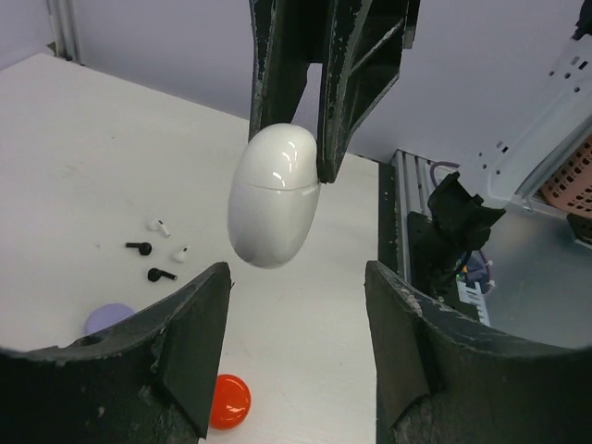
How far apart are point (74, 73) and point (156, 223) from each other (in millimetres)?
417

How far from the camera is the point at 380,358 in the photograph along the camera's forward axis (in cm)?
11.8

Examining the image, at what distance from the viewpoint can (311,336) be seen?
427mm

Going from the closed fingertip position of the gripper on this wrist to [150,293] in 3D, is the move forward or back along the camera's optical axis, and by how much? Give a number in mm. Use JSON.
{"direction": "forward", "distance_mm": 260}

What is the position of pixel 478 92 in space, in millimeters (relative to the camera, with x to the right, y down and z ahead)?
(343, -249, 694)

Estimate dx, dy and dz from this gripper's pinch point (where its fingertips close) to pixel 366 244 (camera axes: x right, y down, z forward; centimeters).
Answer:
(10.4, 1.7, 41.4)

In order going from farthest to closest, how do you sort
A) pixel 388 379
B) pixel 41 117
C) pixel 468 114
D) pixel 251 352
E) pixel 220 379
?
pixel 468 114 → pixel 41 117 → pixel 251 352 → pixel 220 379 → pixel 388 379

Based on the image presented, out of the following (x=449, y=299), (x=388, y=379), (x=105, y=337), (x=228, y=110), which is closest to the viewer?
(x=105, y=337)

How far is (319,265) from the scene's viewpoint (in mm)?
507

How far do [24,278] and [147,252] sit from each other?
0.12m

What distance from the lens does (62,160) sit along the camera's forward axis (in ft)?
1.68

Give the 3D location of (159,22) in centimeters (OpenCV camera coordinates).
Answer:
(-27.6, -38.7, 69.5)

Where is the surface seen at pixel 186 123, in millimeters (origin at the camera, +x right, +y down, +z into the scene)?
(-211, -179, 657)

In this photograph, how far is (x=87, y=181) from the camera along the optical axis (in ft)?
1.64

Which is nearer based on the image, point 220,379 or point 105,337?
point 105,337

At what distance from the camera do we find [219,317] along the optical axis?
0.420 feet

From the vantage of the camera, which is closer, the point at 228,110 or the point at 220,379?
the point at 220,379

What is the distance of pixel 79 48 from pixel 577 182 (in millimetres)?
1079

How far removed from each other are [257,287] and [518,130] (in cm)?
36.0

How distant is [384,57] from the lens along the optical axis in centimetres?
15.8

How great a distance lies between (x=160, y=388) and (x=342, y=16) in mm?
119

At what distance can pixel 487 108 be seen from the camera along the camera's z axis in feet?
2.33

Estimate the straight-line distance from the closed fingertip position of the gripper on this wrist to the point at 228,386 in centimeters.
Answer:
25.1

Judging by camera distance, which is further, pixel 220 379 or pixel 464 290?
pixel 464 290

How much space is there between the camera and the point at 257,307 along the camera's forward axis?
0.43 m

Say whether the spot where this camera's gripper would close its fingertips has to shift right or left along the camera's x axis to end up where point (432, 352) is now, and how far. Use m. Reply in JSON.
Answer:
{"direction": "right", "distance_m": 0.029}

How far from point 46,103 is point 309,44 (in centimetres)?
61.5
